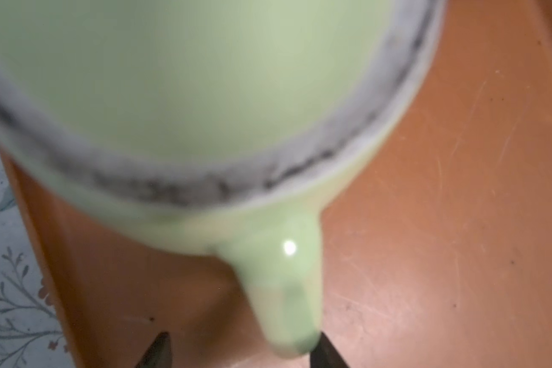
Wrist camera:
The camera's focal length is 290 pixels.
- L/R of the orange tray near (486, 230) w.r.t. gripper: Right.
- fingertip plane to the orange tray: 5.2cm.
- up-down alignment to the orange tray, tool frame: Up by 0.7cm.
